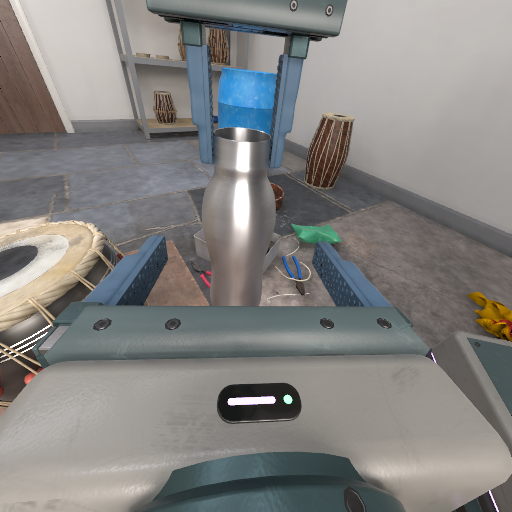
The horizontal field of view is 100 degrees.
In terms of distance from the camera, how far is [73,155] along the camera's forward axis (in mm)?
1632

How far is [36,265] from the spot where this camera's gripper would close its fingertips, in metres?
0.356

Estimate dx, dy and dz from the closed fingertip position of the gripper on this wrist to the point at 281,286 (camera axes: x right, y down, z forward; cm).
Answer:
(10.9, 12.3, 67.3)

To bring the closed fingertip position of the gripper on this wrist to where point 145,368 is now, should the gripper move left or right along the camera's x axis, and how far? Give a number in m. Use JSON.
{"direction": "left", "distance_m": 0.018}

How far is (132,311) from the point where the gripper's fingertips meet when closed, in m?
0.100

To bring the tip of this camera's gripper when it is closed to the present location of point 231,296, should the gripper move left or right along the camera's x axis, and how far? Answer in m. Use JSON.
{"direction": "left", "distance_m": 0.021}

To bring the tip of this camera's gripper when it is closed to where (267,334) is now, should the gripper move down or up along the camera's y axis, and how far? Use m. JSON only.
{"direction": "down", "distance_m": 0.029}

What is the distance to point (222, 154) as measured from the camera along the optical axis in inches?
6.84

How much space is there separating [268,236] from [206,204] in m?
0.069

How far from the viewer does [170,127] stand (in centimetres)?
212.3

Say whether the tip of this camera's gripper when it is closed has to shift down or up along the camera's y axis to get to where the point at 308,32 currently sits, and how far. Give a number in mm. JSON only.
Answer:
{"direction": "up", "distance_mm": 129}

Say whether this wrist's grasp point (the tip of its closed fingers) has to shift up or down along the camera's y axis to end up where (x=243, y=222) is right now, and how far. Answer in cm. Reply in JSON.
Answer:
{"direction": "up", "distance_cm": 2.6}

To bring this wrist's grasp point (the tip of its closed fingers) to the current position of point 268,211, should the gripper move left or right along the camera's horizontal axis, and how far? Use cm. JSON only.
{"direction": "right", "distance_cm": 2.2}

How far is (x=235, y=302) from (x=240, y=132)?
19.1 cm

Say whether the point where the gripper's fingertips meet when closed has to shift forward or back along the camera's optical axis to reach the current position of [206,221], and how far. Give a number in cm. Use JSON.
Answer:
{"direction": "forward", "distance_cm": 4.6}

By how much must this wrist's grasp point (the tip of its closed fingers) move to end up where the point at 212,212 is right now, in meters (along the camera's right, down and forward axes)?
(-0.030, -0.036, 0.035)

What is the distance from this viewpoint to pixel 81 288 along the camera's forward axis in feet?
1.046

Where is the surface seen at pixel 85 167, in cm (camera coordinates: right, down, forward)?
(-118.0, -61.2, 149.1)

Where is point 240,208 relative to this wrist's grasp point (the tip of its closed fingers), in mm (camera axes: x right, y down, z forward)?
(-4, -37, 26)

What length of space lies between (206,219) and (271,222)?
64 mm
